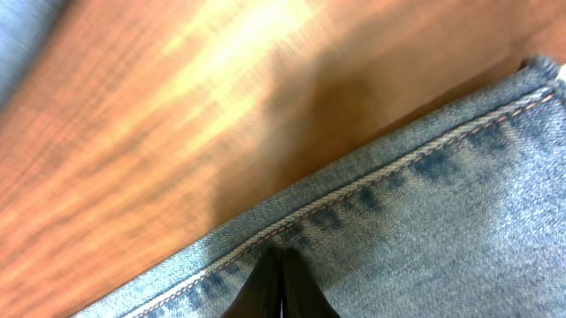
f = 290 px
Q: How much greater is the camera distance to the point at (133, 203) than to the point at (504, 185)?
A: ~2.1cm.
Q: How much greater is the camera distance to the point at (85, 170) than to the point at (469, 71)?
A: ~2.4cm.
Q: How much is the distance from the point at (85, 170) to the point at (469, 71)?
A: ~12.3cm.
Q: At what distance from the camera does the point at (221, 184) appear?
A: ~9.3cm.
